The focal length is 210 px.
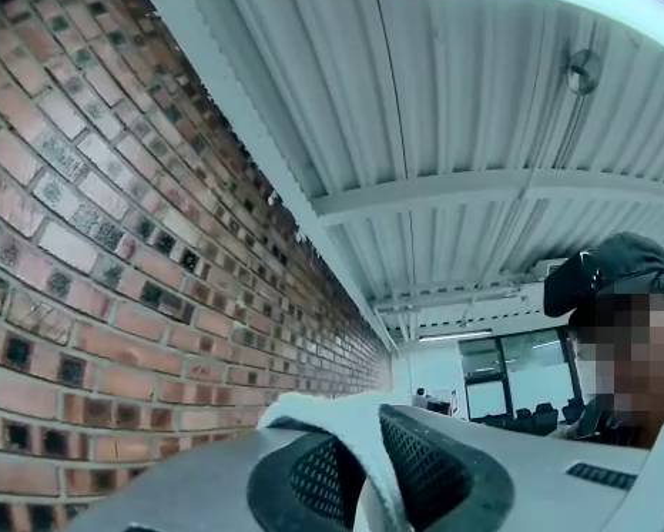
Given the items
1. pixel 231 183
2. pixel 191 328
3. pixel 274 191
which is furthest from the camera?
pixel 274 191

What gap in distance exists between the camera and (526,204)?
130.8cm

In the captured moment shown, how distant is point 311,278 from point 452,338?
10.563ft

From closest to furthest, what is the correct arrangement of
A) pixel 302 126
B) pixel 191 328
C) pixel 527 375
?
pixel 191 328 < pixel 302 126 < pixel 527 375

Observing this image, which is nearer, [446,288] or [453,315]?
[446,288]

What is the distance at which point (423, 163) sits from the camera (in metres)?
1.258

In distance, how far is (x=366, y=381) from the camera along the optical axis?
186.8 cm

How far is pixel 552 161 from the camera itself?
0.978 m

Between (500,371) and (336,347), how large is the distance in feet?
12.844

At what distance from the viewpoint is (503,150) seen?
3.432ft

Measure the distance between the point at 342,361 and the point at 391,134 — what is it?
4.741ft

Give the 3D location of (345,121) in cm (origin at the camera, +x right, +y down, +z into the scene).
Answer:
(5.1, -79.1, 110.6)

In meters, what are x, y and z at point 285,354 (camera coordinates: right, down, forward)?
(-0.191, 0.342, 0.807)

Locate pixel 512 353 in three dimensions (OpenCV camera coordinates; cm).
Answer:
(356.0, 164.4, 313.4)

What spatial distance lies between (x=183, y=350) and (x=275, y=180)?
0.789 m

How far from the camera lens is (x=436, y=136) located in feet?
3.599

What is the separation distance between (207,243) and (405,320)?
2.918m

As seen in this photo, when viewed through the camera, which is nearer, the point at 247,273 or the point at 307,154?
the point at 247,273

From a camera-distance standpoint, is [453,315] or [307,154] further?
[453,315]

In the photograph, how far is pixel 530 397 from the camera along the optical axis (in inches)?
101.87

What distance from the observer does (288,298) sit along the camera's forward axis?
35.90 inches

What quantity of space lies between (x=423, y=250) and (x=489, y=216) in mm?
676

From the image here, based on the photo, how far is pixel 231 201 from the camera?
68.8 cm
